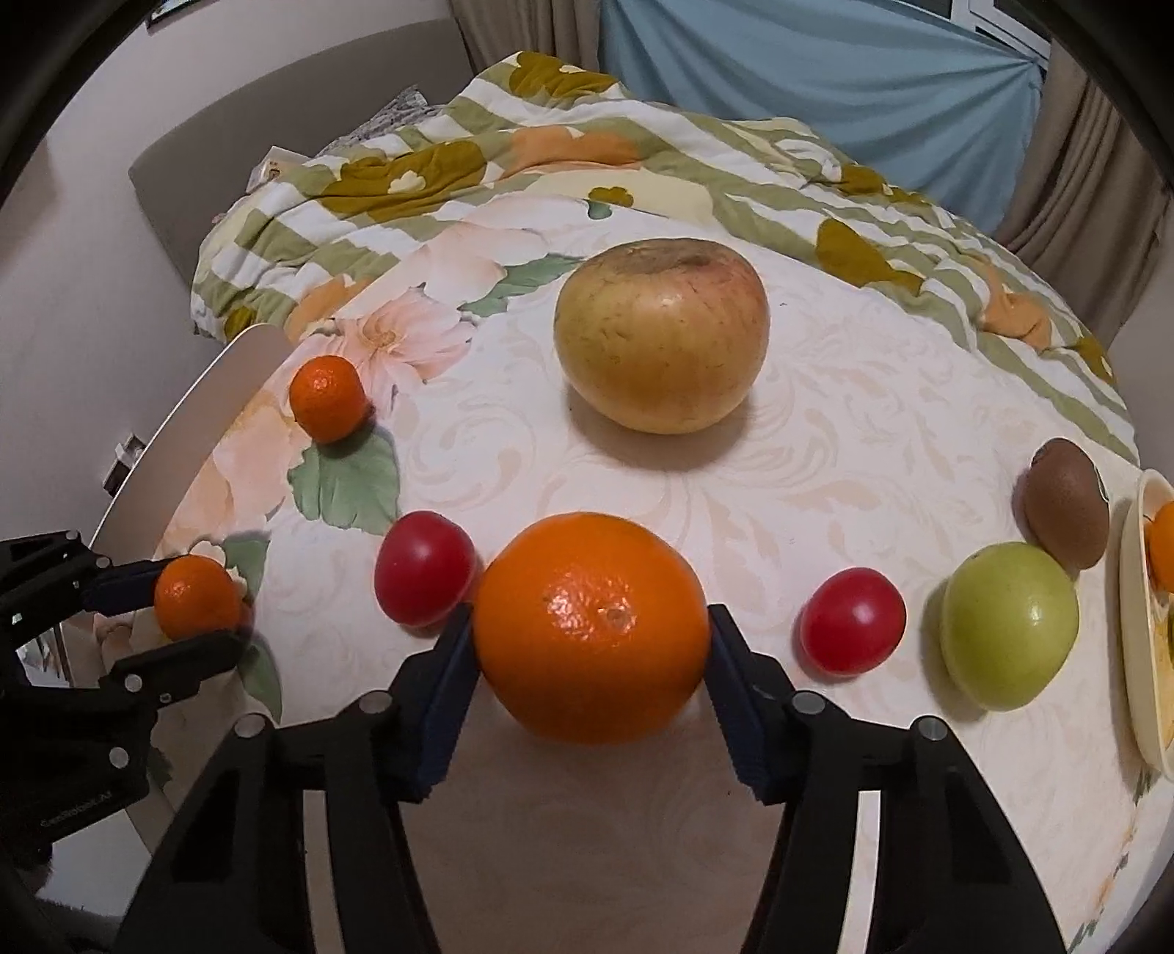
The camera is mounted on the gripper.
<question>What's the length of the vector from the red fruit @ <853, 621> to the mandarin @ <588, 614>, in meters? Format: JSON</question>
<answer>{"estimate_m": 0.074}</answer>
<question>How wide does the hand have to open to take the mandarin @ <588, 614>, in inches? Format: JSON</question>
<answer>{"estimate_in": 2.2}</answer>
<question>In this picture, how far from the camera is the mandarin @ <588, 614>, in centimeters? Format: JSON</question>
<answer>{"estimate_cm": 9.1}</answer>
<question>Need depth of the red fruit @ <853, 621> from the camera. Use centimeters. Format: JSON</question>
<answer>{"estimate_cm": 10.5}</answer>
